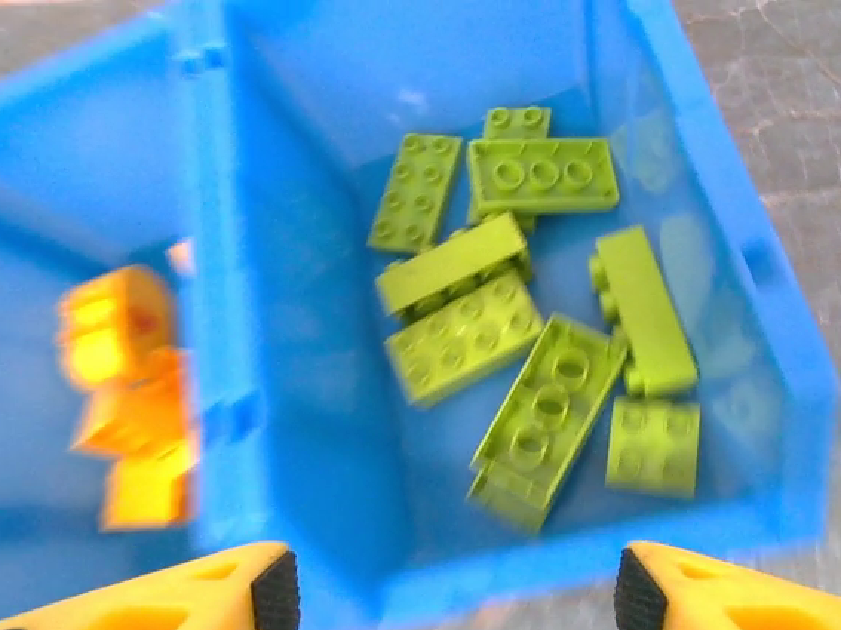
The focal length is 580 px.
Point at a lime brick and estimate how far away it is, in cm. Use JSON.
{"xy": [533, 177], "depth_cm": 25.4}
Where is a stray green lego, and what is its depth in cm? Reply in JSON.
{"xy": [625, 273], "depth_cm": 22.3}
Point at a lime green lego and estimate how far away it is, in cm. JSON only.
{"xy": [411, 211], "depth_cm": 28.2}
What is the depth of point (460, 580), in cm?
18.8
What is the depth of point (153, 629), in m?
0.071
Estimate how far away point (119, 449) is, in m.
0.253
